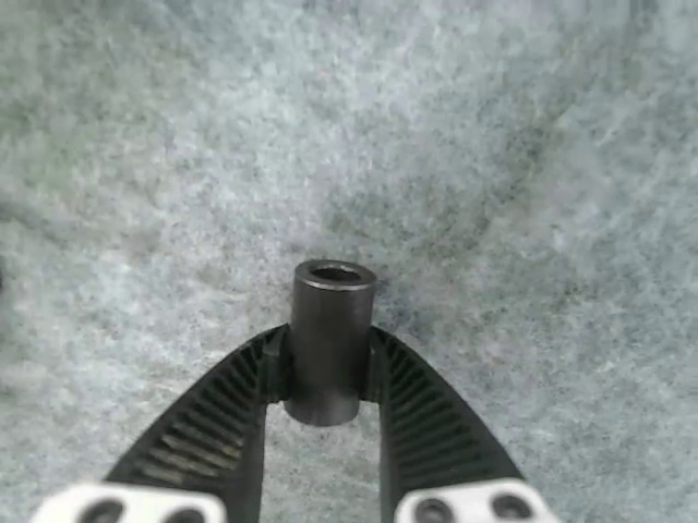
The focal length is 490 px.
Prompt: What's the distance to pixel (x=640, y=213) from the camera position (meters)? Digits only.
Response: 0.123

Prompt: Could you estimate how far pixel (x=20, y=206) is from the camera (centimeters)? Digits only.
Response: 12.0

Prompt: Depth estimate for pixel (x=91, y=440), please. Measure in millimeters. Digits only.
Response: 137

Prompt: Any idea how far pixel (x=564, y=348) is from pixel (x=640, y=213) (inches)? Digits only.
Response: 1.6

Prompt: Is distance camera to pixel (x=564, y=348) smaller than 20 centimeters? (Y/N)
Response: Y

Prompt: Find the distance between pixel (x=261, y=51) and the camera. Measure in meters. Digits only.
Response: 0.113

